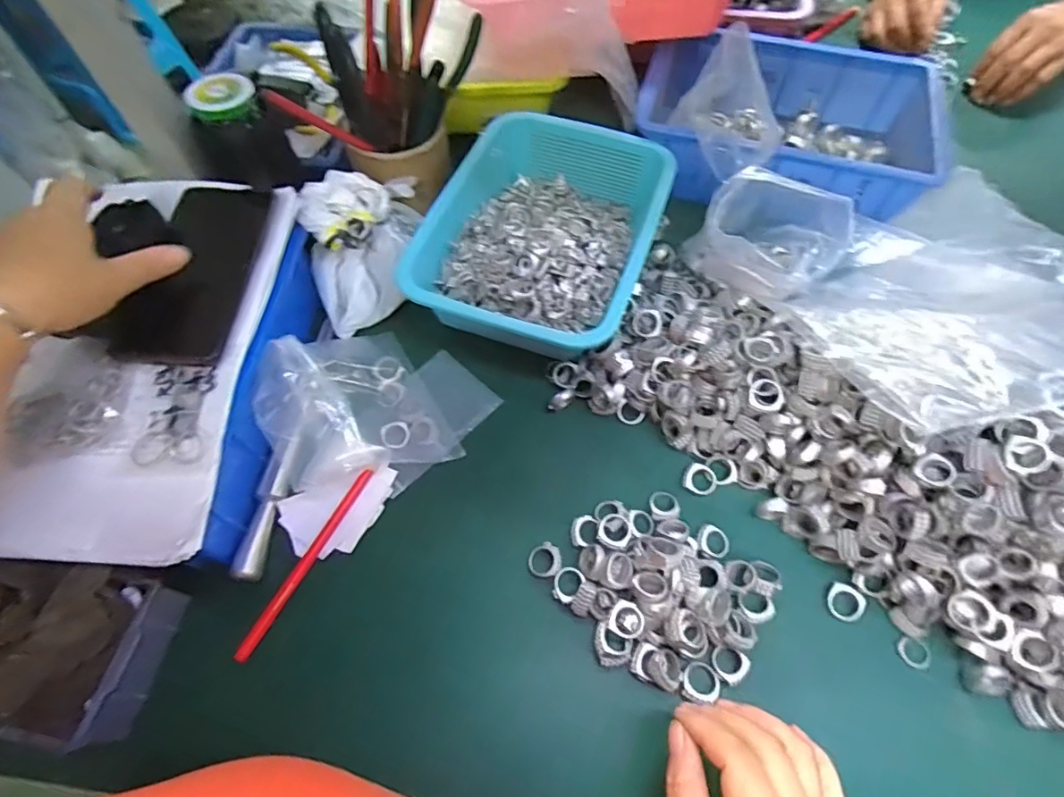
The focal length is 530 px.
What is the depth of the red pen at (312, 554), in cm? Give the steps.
Edge pixels: (371, 468), (236, 662)
True size parallel to the image plane: about 17.5 cm
Apparent size = sqrt((371 - 236)^2 + (662 - 468)^2) = 236 px
Depth = focal length * true size / apparent size = 530 * 17.5 / 236 = 39.3 cm
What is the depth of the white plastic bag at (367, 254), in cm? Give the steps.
Edge pixels: (352, 171), (352, 336)
True size parallel to the image plane: about 15.0 cm
Apparent size = 336 - 171 = 165 px
Depth = focal length * true size / apparent size = 530 * 15.0 / 165 = 48.2 cm
